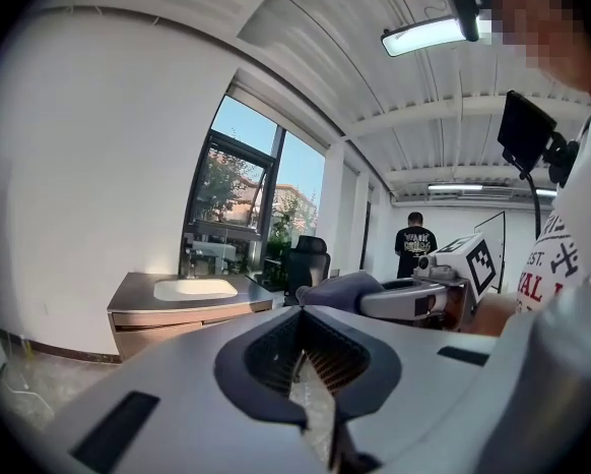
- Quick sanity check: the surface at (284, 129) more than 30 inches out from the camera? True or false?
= True
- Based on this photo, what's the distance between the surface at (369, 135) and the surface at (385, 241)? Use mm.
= 2759
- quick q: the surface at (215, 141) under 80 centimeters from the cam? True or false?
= False
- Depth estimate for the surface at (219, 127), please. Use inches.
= 50.3
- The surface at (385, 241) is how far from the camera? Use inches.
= 148.9
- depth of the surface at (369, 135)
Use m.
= 2.122
